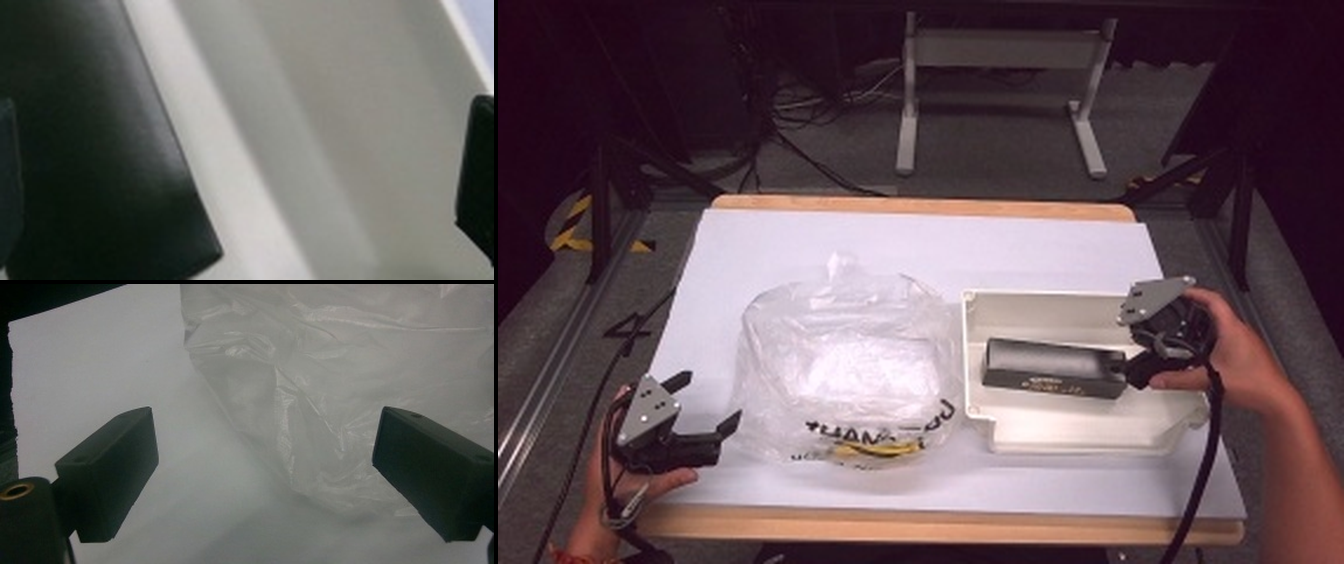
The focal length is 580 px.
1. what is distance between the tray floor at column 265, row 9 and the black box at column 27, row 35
Around 0.103 metres
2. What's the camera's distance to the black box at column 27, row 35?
Around 0.128 metres
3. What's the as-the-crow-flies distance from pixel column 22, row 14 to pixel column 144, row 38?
Around 0.076 metres
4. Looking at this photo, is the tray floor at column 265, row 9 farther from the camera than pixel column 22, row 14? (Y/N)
Y
